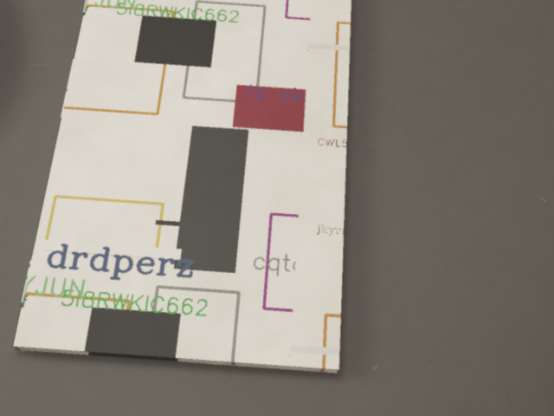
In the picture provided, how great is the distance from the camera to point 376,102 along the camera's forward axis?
445 mm

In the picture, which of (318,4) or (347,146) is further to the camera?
(318,4)

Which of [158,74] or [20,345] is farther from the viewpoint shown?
[158,74]

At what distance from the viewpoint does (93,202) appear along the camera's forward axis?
0.40 meters

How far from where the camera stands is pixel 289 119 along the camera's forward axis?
1.402 ft

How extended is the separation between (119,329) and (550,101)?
0.965 ft

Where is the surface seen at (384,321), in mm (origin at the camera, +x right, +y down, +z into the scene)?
(59, 62, 391)

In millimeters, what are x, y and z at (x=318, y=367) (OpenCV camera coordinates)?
(21, 83, 370)

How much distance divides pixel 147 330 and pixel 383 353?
126 millimetres

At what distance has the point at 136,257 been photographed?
15.41 inches

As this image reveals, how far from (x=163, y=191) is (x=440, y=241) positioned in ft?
0.53

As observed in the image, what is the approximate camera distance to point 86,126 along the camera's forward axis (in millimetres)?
423

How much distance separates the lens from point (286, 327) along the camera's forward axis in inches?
14.89

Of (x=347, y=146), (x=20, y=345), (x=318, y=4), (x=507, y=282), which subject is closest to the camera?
(x=20, y=345)

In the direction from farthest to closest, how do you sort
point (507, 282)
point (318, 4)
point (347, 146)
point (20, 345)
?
1. point (318, 4)
2. point (347, 146)
3. point (507, 282)
4. point (20, 345)

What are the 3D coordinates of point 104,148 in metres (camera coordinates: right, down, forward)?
(-0.101, -0.035, 0.417)

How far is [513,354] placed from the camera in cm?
38.5

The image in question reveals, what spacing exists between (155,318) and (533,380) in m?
0.20

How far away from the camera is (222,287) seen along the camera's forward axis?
1.266 feet

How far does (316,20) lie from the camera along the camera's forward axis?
45.6 cm

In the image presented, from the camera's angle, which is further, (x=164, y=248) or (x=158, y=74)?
(x=158, y=74)

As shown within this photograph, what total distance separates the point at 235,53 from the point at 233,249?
12.9cm

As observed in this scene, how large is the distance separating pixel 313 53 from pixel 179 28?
0.283 feet
